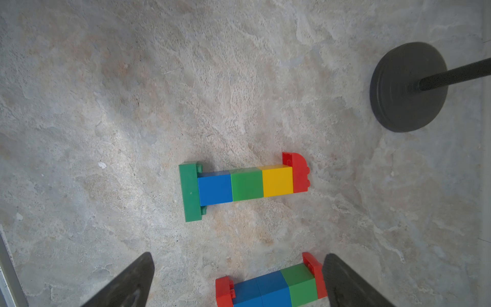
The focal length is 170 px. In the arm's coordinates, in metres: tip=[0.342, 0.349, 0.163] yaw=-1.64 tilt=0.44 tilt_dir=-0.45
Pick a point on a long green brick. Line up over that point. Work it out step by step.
Long green brick: at (190, 168)
Going straight down, the gripper lands at: (223, 201)
Offset right in the picture: about -0.039 m
Offset up in the picture: about 0.035 m
Picture right, in the arm's axes = (cos(yaw), sin(yaw)) = (cos(-1.64), sin(-1.64)) = (-0.069, -0.998)
Picture up, in the arm's axes = (-sin(yaw), cos(yaw)) = (0.998, -0.069)
Move = offset right * picture right + offset up * picture up = -0.039 * (-0.069, -0.998) + 0.035 * (0.998, -0.069) = (0.038, 0.037) m
New position = tip + move = (0.342, 0.349) + (0.038, 0.037) = (0.380, 0.386) m
Distance to move = sqrt(0.038^2 + 0.037^2) = 0.053 m
Lined up to begin with (within 0.02 m)? 0.053 >= 0.02, so no
